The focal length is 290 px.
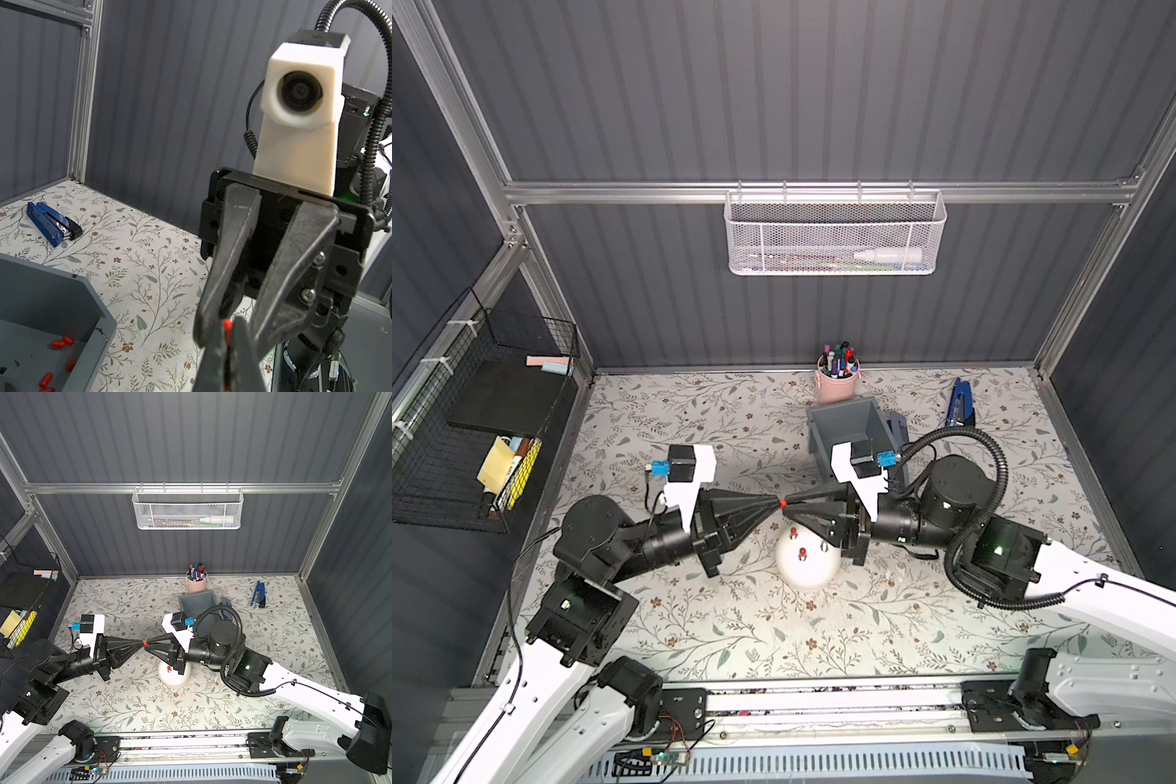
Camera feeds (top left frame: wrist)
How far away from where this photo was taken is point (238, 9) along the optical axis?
2.226 feet

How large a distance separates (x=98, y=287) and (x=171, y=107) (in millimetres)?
479

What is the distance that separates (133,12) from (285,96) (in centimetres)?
80.4

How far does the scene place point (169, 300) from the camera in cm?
62.6

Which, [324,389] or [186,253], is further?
[186,253]

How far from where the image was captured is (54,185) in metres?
0.89

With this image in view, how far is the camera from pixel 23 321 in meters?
0.50

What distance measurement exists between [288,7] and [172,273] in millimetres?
654

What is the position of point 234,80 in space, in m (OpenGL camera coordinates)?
(0.107, 0.290, -0.734)

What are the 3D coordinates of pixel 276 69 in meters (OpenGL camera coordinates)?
(0.040, 0.058, -0.133)

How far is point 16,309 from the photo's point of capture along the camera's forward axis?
496 millimetres

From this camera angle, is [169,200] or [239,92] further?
[169,200]

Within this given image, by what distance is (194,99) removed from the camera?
791mm

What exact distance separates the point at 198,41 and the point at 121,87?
0.893 feet

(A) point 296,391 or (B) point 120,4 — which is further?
(B) point 120,4

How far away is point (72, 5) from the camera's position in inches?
29.25

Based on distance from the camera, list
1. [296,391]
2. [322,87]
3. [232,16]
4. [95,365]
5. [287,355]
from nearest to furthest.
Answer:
[322,87] → [95,365] → [296,391] → [287,355] → [232,16]

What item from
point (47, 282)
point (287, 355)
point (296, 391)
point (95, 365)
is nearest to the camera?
point (95, 365)

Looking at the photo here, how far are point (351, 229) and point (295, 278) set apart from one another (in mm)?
51

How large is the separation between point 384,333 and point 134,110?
864mm

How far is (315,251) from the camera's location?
13.8cm

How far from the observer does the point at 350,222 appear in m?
0.15

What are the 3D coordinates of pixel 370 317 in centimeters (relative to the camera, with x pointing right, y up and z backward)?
(44.7, -28.7, -71.2)
